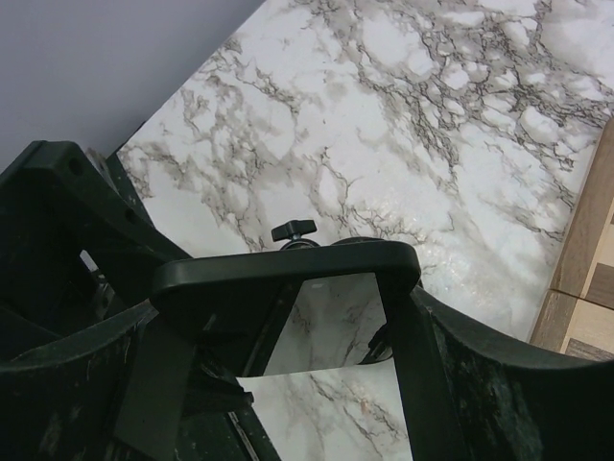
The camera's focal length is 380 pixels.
| point (59, 278) vs point (185, 256) nearer camera | Point (59, 278) |
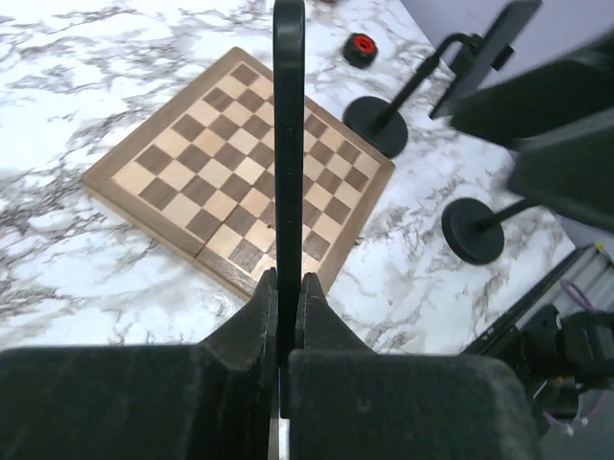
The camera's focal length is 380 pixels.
| point (201, 206) vs point (395, 171) nearer camera | Point (201, 206) |
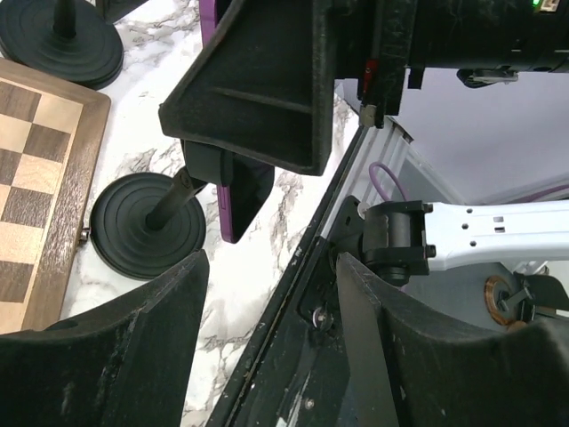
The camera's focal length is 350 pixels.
| point (258, 297) vs point (531, 171) nearer camera | Point (258, 297) |
